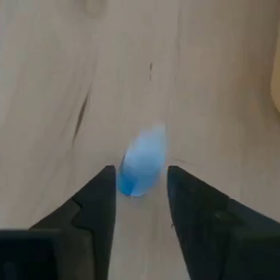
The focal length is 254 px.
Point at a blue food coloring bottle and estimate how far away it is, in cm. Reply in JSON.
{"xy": [141, 165], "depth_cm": 12.1}
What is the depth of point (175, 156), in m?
0.138
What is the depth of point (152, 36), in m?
0.151
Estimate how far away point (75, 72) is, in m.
0.147
